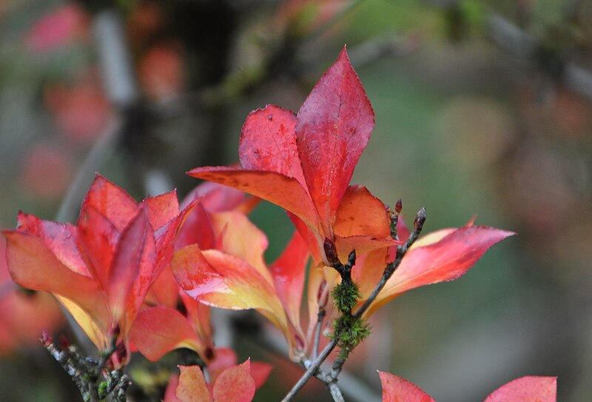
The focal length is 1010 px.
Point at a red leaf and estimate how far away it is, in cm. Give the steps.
Pixel: (332, 135)
Edge pixels: (328, 232), (344, 47)
Size in the image = sqrt((344 - 328)^2 + (232 - 47)^2) = 186 px
Real size: about 4.0 cm
Distance = focal length * real size / size in the image = 1010 * 4.0 / 186 = 21.7 cm
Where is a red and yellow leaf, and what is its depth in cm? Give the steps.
Pixel: (440, 260)
Edge pixels: (366, 312), (511, 232)
Size in the image = sqrt((511 - 366)^2 + (312 - 232)^2) = 166 px
Real size: about 3.8 cm
Distance = focal length * real size / size in the image = 1010 * 3.8 / 166 = 23.1 cm
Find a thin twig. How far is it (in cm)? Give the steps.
Pixel: (394, 263)
Edge pixels: (358, 317), (425, 208)
Size in the image = sqrt((425 - 358)^2 + (317 - 208)^2) = 128 px
Real size: about 2.8 cm
Distance = focal length * real size / size in the image = 1010 * 2.8 / 128 = 22.1 cm
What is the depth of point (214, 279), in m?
0.232
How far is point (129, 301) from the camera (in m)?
0.224
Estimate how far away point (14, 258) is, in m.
0.215
